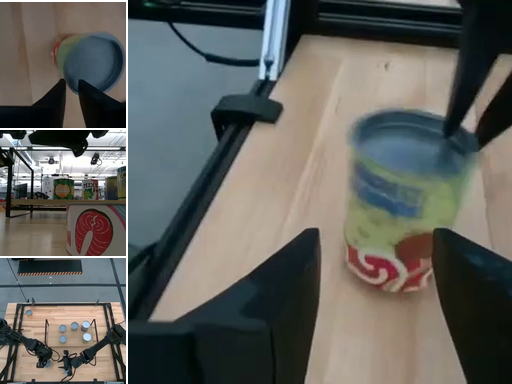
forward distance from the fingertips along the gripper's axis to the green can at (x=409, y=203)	6.6 cm.
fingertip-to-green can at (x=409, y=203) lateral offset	Right by 1.9 cm.
